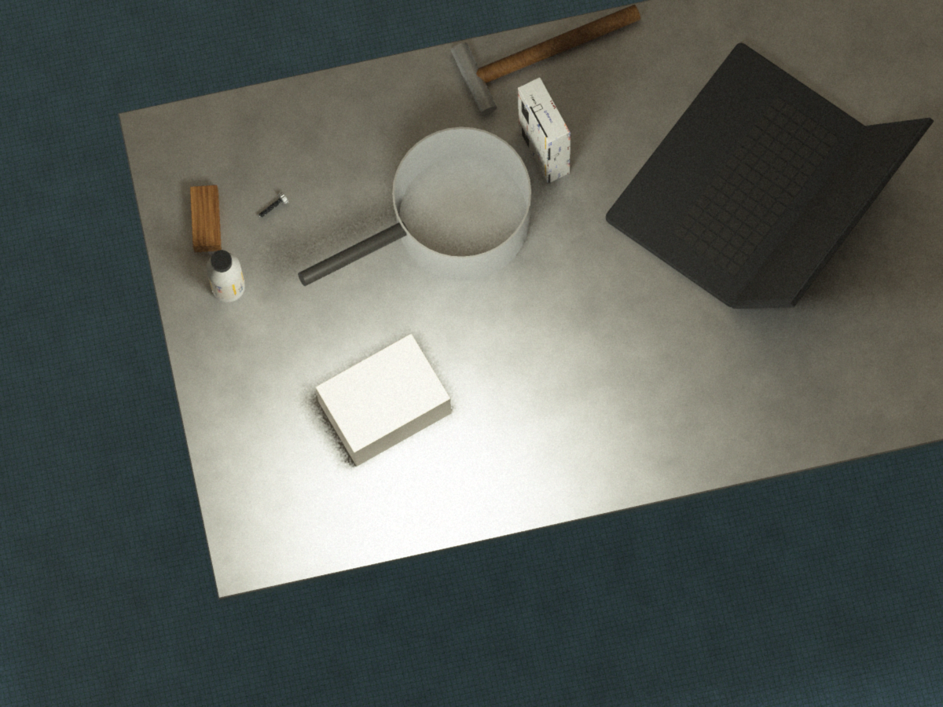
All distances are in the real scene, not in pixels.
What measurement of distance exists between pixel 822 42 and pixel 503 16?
100.1 cm

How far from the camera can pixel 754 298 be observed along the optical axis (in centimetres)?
546.9

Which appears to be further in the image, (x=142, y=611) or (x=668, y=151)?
(x=142, y=611)

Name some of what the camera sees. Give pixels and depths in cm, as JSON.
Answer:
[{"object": "laptop", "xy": [759, 184], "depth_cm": 558.5}, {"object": "bottle", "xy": [225, 276], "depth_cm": 546.7}]

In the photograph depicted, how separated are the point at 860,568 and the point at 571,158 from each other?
40.52 inches

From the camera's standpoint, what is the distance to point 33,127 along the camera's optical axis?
6.497 meters

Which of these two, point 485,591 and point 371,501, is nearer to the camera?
point 371,501

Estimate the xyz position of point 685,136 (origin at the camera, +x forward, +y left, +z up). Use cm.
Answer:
(560.9, -31.5, 32.0)

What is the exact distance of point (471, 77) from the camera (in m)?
5.626

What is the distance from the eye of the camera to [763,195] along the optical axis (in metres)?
5.580

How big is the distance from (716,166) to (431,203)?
42.2 cm

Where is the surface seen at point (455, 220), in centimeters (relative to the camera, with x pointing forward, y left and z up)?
(558.7, 2.4, 19.5)

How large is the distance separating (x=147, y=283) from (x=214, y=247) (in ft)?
2.843

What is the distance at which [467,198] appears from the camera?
5.596 meters

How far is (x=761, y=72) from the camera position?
5.634 metres

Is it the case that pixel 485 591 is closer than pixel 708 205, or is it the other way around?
pixel 708 205

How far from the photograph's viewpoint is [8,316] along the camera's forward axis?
6403 millimetres

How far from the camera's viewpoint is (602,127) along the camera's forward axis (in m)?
5.628
